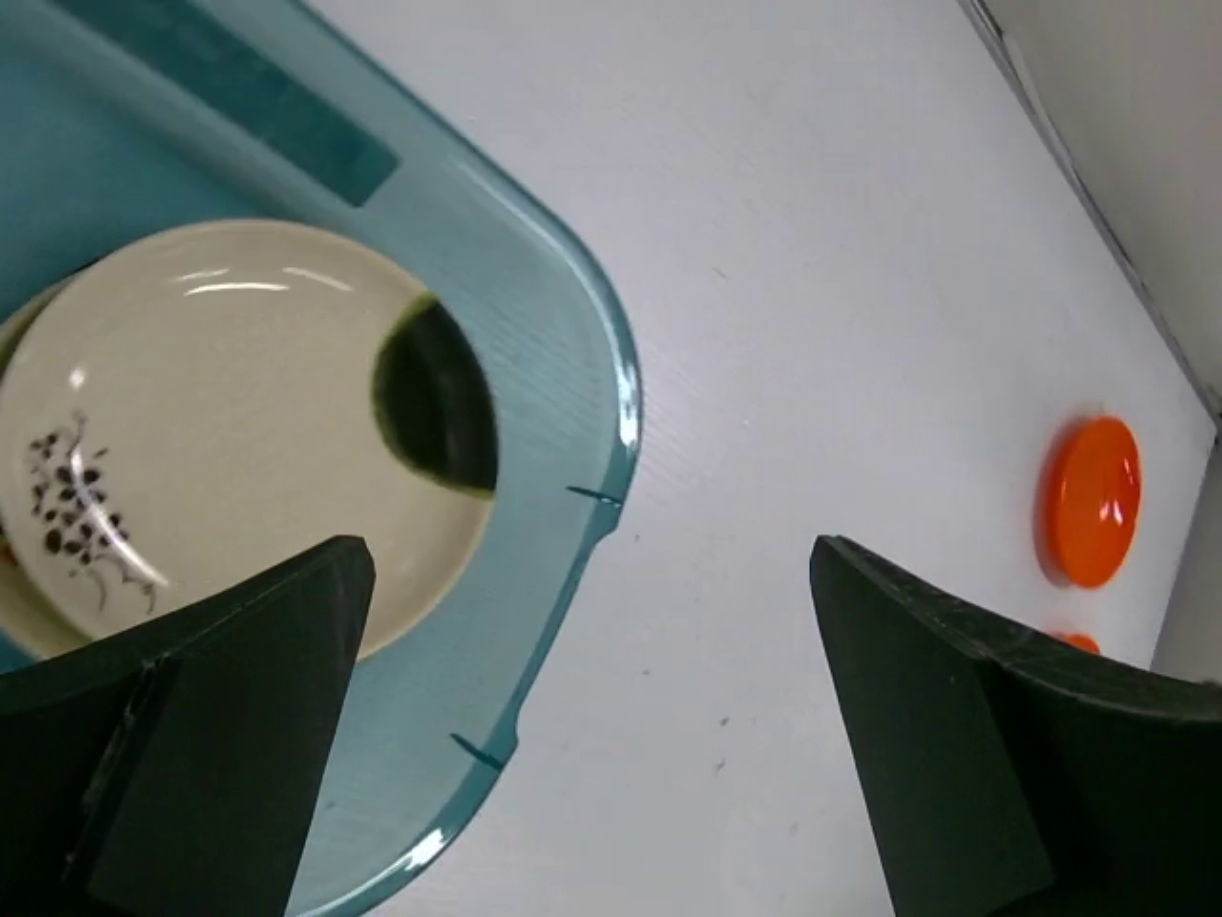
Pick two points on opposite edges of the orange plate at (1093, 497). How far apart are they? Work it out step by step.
Real span ≈ 14.9 cm
Edge pixels: (1093, 419), (1093, 587)
Apparent span = 587 - 419 = 168 px
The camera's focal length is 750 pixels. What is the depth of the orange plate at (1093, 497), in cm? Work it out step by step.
Distance from the camera = focal length · real span / apparent span = 750 · 14.9 / 168 = 66.5 cm
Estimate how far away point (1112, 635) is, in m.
0.712
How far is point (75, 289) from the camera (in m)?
0.223
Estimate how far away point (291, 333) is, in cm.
26.3
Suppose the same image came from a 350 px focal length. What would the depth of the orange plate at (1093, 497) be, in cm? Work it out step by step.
Distance from the camera = focal length · real span / apparent span = 350 · 14.9 / 168 = 31.0 cm
